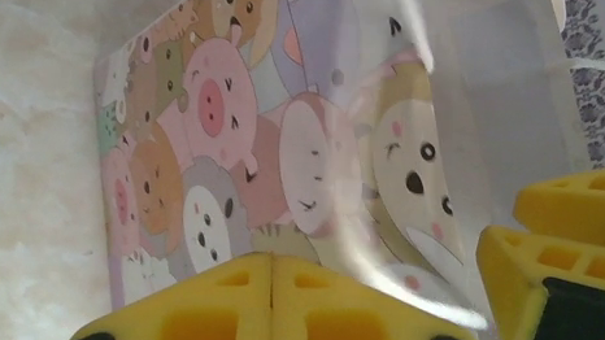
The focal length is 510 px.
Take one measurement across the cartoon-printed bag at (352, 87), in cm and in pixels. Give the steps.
True span ≈ 28.5 cm
Opposite edges: (96, 75), (572, 99)
Span in pixels = √((572 − 96)² + (99 − 75)²) = 477 px
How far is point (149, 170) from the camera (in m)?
0.288
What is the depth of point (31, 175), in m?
0.329
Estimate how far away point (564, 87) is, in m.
0.231
